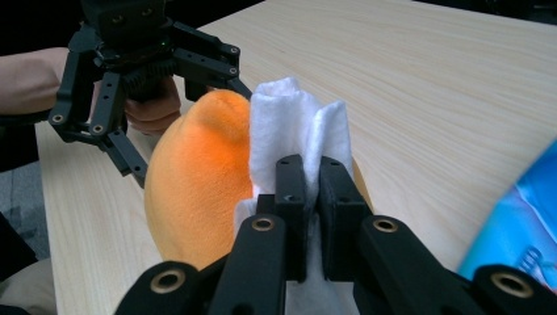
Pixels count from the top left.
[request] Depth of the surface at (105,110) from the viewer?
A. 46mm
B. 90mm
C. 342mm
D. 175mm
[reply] D
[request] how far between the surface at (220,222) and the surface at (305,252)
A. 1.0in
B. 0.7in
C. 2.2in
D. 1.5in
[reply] D
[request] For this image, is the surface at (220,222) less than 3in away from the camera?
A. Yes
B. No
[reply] B
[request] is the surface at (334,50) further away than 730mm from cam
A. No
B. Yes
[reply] A
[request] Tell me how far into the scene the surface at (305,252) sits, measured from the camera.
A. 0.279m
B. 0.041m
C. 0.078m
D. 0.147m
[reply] C
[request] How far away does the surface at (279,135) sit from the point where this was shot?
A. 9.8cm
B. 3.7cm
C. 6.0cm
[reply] A
